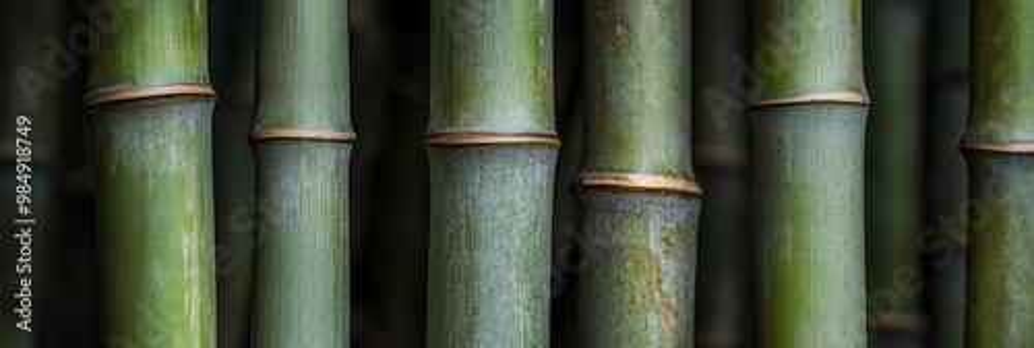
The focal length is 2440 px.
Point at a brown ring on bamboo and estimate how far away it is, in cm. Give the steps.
Location: (489, 139)
Opposite edges: (424, 139), (559, 141)
Size in pixels = √((559 − 424)² + (141 − 139)²) = 135 px
Actual size ≈ 8.5 cm
Distance = focal length × actual size / size in pixels = 2440 × 8.5 / 135 = 153.6 cm
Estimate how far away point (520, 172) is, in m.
1.54
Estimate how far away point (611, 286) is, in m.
1.61
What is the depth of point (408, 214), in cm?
175.0
